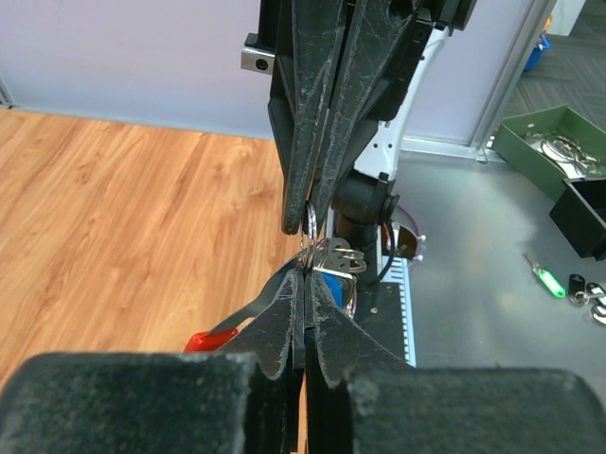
**Question:** Estimate how far from the lens the spot at column 115, row 113 is. (in mm) Digits only.
**Answer:** 892

**Question:** Estimate the distance that separates the spot at column 26, row 222 and the spot at column 112, row 195. (in mm) Digits only.
**Answer:** 130

**Question:** Which is at less depth: the spot at column 120, row 245 or the spot at column 442, row 63?
**Answer:** spot at column 120, row 245

